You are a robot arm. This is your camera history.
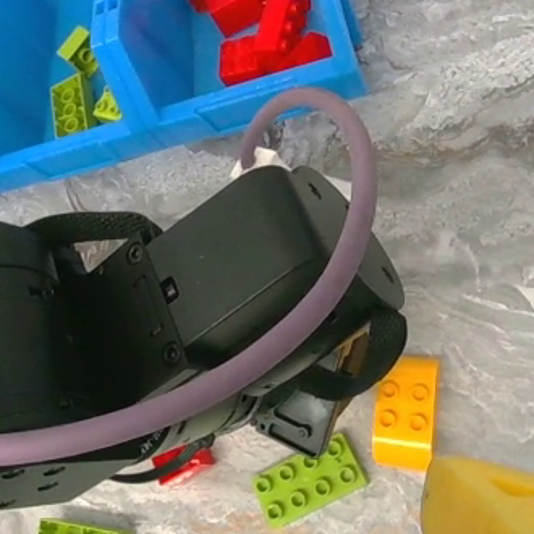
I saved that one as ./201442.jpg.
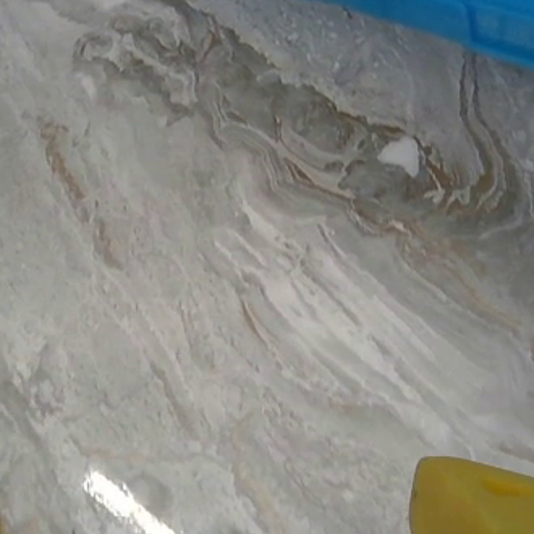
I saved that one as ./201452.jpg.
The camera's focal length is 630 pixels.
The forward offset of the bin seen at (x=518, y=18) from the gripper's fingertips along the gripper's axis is 20 cm.
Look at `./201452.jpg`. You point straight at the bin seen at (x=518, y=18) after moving 13 cm to the right and 5 cm up.
